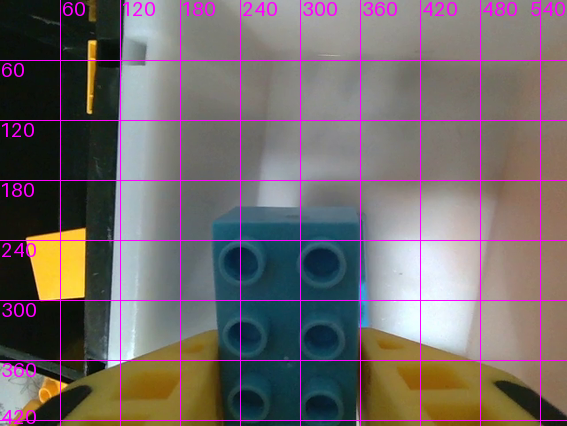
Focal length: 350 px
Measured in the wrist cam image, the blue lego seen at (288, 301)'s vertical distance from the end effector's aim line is 2.2 cm up.
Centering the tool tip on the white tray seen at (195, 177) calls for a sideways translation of 3.0 cm to the left.
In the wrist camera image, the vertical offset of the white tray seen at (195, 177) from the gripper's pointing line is 3.4 cm up.
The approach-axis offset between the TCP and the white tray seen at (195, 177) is 3.8 cm.
